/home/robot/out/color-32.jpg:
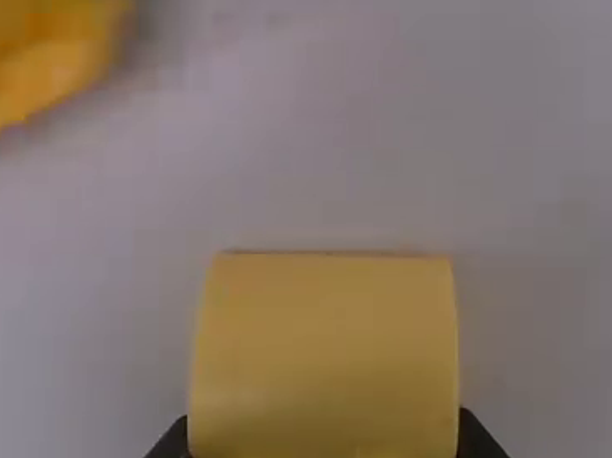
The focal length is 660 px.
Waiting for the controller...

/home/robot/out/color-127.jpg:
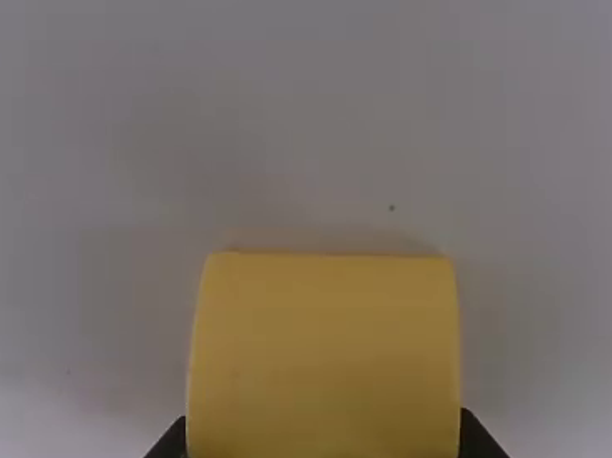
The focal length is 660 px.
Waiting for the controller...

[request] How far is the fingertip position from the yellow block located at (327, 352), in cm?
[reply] 2.4 cm
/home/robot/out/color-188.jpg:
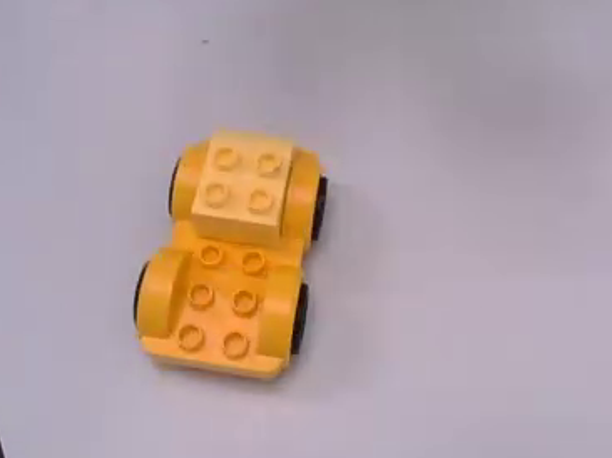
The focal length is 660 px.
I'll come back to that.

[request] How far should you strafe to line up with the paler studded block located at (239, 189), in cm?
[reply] 3.2 cm left
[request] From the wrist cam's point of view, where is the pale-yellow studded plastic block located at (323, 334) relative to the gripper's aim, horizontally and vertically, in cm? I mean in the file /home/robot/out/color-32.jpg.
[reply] 0.0 cm left; 2.5 cm up
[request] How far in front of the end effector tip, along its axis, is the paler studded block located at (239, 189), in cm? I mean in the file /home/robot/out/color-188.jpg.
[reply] 15.4 cm
